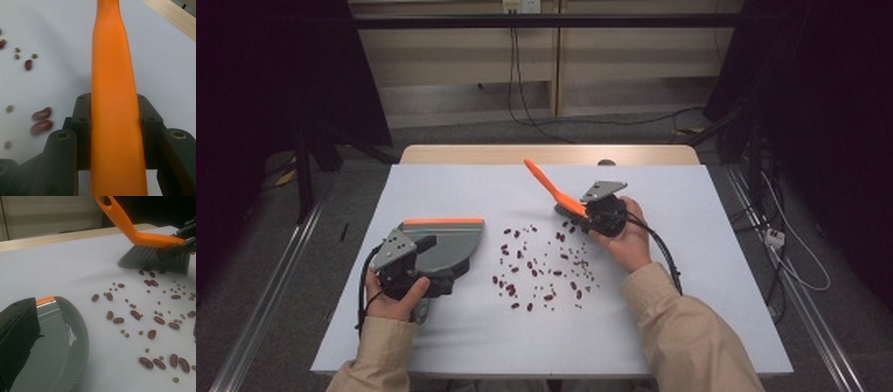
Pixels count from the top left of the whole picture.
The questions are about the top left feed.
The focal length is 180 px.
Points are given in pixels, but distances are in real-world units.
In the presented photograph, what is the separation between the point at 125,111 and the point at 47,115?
0.263ft

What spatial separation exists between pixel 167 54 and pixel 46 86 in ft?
0.486

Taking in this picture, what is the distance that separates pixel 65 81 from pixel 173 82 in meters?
0.114

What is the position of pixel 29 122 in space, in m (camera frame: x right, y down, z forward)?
(-0.054, 0.019, 0.136)

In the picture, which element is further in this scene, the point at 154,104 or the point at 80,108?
the point at 154,104

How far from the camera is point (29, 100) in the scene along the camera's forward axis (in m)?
0.146

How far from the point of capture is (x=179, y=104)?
17.7cm

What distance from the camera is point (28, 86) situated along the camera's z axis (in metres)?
0.153

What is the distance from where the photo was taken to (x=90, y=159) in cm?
7.8

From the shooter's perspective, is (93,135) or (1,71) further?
(1,71)

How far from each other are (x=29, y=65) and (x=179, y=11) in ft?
0.935

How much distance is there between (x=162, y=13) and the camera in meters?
0.297

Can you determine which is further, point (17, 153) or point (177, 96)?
point (177, 96)

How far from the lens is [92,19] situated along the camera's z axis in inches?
8.69

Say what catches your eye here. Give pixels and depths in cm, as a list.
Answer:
- handle [113, 82]: 8.5 cm

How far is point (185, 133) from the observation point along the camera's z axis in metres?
0.073

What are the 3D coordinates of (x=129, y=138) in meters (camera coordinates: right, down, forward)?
(0.013, 0.017, 0.076)

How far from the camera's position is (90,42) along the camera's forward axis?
19.7cm
